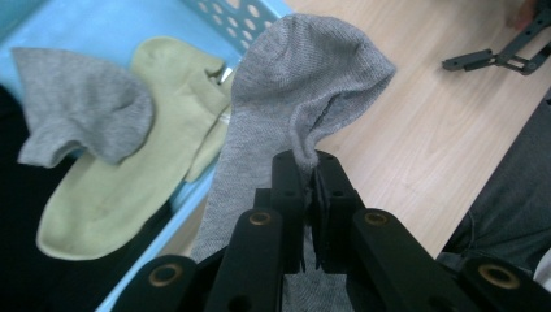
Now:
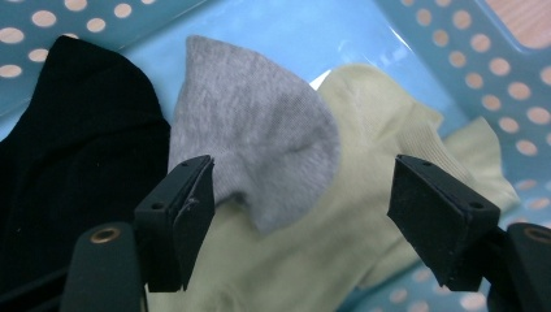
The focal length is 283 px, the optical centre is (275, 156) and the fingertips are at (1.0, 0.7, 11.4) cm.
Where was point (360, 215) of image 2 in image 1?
[177, 137]
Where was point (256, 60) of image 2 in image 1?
[65, 55]
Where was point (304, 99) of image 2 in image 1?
[108, 74]
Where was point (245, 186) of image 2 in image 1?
[77, 136]
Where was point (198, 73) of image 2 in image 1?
[26, 73]
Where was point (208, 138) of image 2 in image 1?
[48, 114]
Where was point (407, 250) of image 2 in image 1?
[206, 151]
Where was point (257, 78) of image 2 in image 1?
[68, 68]
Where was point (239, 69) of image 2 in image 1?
[53, 64]
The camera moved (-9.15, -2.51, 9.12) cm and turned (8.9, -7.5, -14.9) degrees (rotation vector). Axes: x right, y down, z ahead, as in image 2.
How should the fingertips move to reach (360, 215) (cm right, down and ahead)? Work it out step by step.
In image 1: (177, 137)
Lens distortion: small
Corrected for the turn = (177, 137) rotated by (-8.9, 7.5, 14.9) degrees = (219, 162)
Parallax in x = 219 - 360 = -141 px
Pixels from centre = 219 - 275 = -56 px
Depth = (focal length · move right - pixels from centre · move ahead) / parallax = (283 · (-9.15) - (-56) · 9.12) / (-141) = (-2589.45 - (-510.72)) / (-141) = -2078.73 / (-141) = 14.7 cm
Right of the camera = (x - centre x) · depth / focal length = (360 - 275) · 14.7 / 283 = 4.4 cm
Down from the camera = (y - centre y) · depth / focal length = (215 - 156) · 14.7 / 283 = 3.1 cm
Offset = (right, down, depth) - fingertips = (4.4, 3.1, 14.7) - (1.0, 0.7, 11.4) = (3.4, 2.4, 3.3) cm
Between the fingers? no
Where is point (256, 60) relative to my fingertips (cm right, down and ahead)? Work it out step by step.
In image 1: (65, 55)
Lens distortion: small
Corrected for the turn = (65, 55) rotated by (-8.9, 7.5, 14.9) degrees = (149, 68)
Parallax in x = 149 - 256 = -107 px
Pixels from centre = 149 - 275 = -126 px
Depth = (focal length · move right - pixels from centre · move ahead) / parallax = (283 · (-9.15) - (-126) · 9.12) / (-107) = (-2589.45 - (-1149.12)) / (-107) = -1440.33 / (-107) = 13.5 cm
Right of the camera = (x - centre x) · depth / focal length = (256 - 275) · 13.5 / 283 = -0.9 cm
Down from the camera = (y - centre y) · depth / focal length = (60 - 156) · 13.5 / 283 = -4.6 cm
Offset = (right, down, depth) - fingertips = (-0.9, -4.6, 13.5) - (1.0, 0.7, 11.4) = (-1.9, -5.3, 2.1) cm
Between the fingers? no
